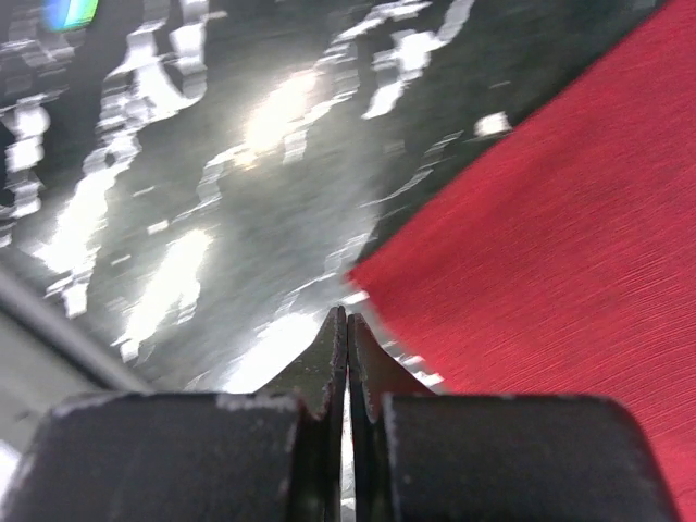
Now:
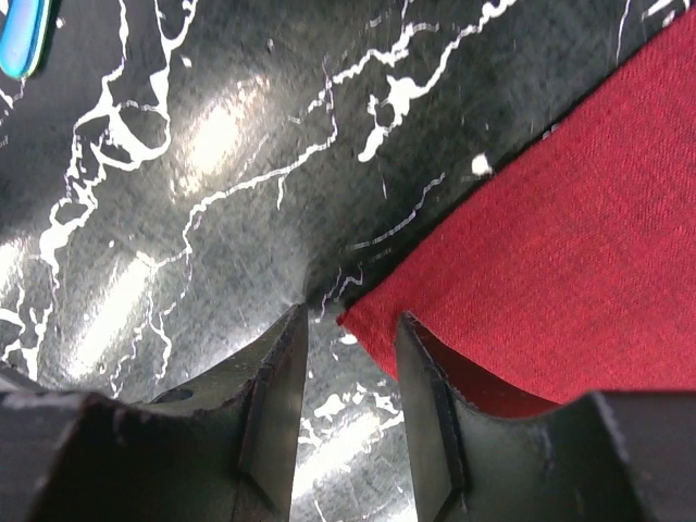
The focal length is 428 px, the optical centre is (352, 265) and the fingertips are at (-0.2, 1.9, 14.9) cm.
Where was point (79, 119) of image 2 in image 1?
[108, 74]
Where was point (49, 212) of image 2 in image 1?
[83, 162]
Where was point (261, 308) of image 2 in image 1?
[281, 258]
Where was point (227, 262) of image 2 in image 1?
[251, 212]
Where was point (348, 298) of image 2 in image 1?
[362, 253]
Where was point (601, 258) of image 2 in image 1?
[620, 226]
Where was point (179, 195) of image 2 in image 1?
[205, 144]
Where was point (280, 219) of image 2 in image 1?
[298, 172]
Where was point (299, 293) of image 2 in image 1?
[316, 245]
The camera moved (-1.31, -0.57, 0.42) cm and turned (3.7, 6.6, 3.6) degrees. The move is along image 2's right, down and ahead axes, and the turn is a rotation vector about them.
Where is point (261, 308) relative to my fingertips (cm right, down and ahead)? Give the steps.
In image 1: (281, 258)
Lens distortion: small
Without the rotation = (281, 258) rotated by (-3.7, -6.6, -3.6) degrees = (230, 292)
Parallax in x = 230 − 261 = -31 px
Pixels from centre = 230 − 352 = -122 px
Depth = (focal length × move right − pixels from centre × move ahead) / parallax = (428 × (-1.31) − (-122) × 0.42) / (-31) = (-560.68 − (-51.24)) / (-31) = -509.44 / (-31) = 16.4 cm
Right of the camera = (x − centre x) × depth / focal length = (261 − 352) × 16.4 / 428 = -3.5 cm
Down from the camera = (y − centre y) × depth / focal length = (308 − 265) × 16.4 / 428 = 1.6 cm
Offset = (right, down, depth) − fingertips = (-3.5, 1.6, 16.4) − (-0.2, 1.9, 14.9) = (-3.3, -0.3, 1.5) cm
If I closed now, would that point be between the fingertips? maybe
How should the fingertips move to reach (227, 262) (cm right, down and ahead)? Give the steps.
In image 1: (251, 212)
Lens distortion: small
Without the rotation = (251, 212) rotated by (-3.7, -6.6, -3.6) degrees = (196, 247)
Parallax in x = 196 − 227 = -31 px
Pixels from centre = 196 − 352 = -156 px
Depth = (focal length × move right − pixels from centre × move ahead) / parallax = (428 × (-1.31) − (-156) × 0.42) / (-31) = (-560.68 − (-65.52)) / (-31) = -495.16 / (-31) = 16.0 cm
Right of the camera = (x − centre x) × depth / focal length = (227 − 352) × 16.0 / 428 = -4.7 cm
Down from the camera = (y − centre y) × depth / focal length = (262 − 265) × 16.0 / 428 = -0.1 cm
Offset = (right, down, depth) − fingertips = (-4.7, -0.1, 16.0) − (-0.2, 1.9, 14.9) = (-4.5, -2.0, 1.1) cm
If I closed now, would that point be between the fingertips? no
